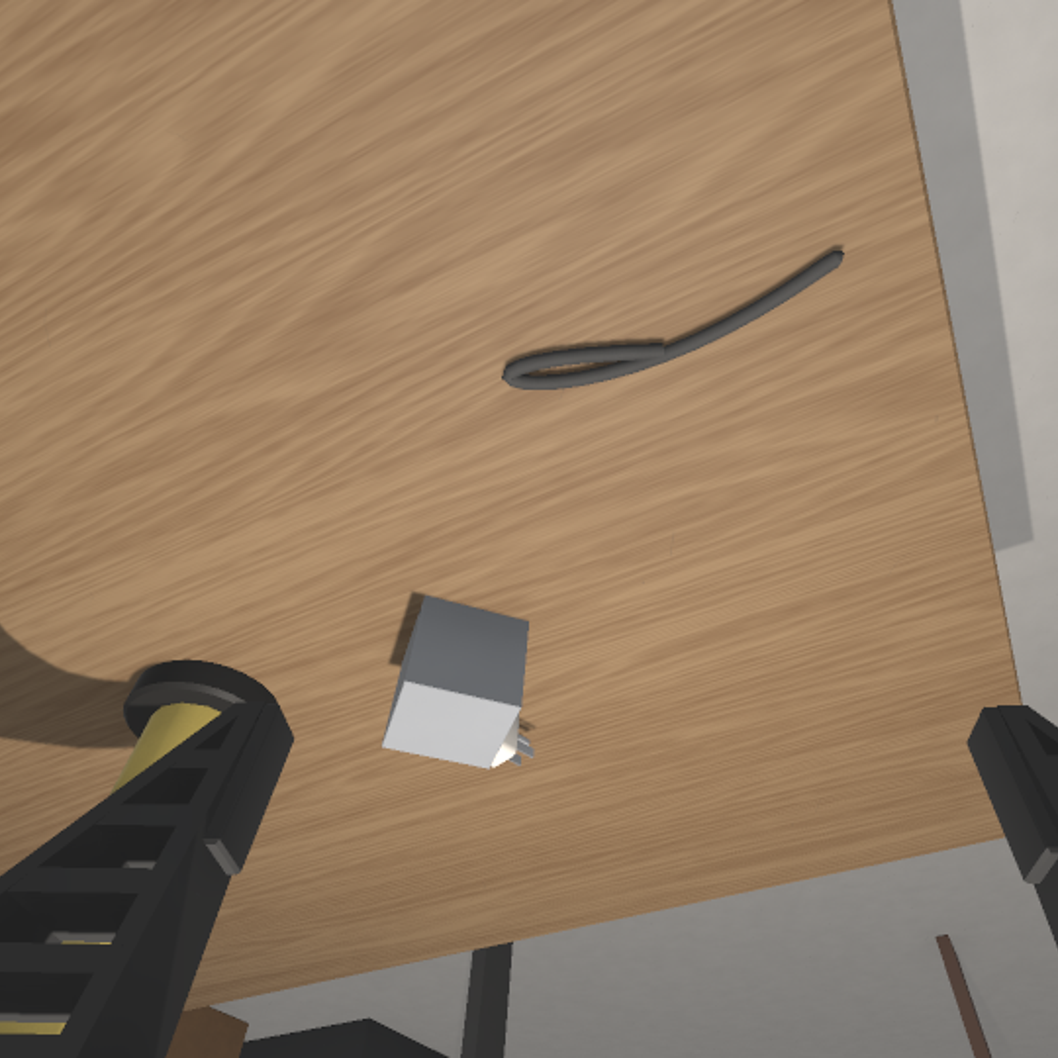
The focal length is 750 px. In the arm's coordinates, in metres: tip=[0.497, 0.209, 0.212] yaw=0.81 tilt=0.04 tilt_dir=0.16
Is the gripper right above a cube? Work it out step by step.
Cube: at (459, 684)
Spot straight below the gripper: (607, 229)
Gap right in the picture: about -0.082 m
Gap up in the picture: about -0.212 m
Picture right, in the arm's axes = (cos(yaw), sin(yaw)) = (cos(0.81), sin(0.81)) = (0.689, 0.724)
Picture up, in the arm's axes = (-sin(yaw), cos(yaw)) = (-0.724, 0.689)
Move = gap right * picture right + gap up * picture up = -0.082 * (0.689, 0.724) + (-0.212) * (-0.724, 0.689) = (0.097, -0.205) m
Target = tip + move = (0.497, 0.209) + (0.097, -0.205) = (0.594, 0.004) m
Length of the move = sqrt(0.097^2 + (-0.205)^2) = 0.227 m
Lined up (within 0.02 m)? 0.227 >= 0.02, so no
